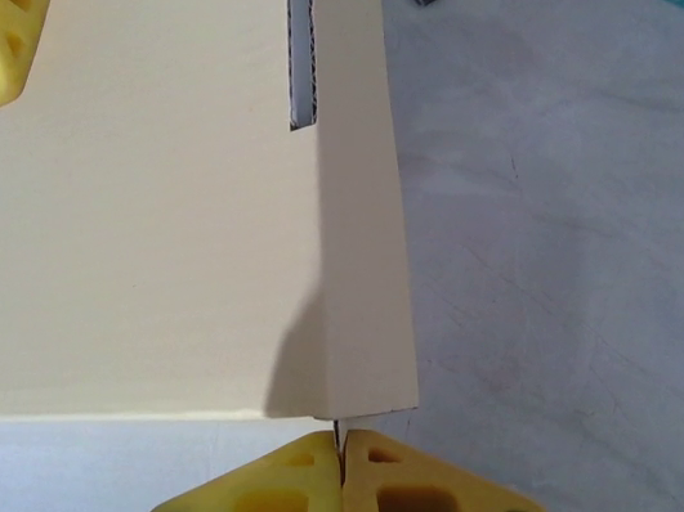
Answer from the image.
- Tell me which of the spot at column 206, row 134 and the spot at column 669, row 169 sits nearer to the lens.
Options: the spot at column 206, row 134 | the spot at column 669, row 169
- the spot at column 206, row 134
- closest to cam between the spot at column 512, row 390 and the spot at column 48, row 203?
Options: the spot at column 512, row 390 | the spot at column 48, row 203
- the spot at column 48, row 203
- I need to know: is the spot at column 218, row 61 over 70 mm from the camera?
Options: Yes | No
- Yes
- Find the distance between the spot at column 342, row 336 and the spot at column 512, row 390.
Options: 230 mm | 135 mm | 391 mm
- 135 mm
